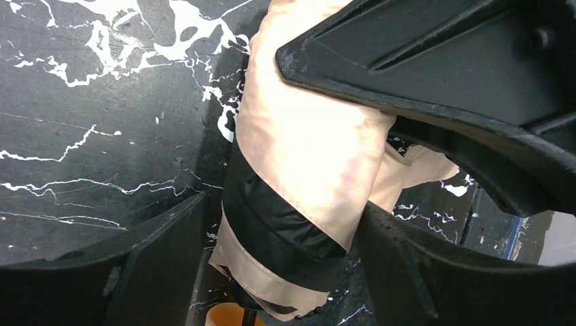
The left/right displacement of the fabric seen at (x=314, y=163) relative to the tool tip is 14mm to the right.
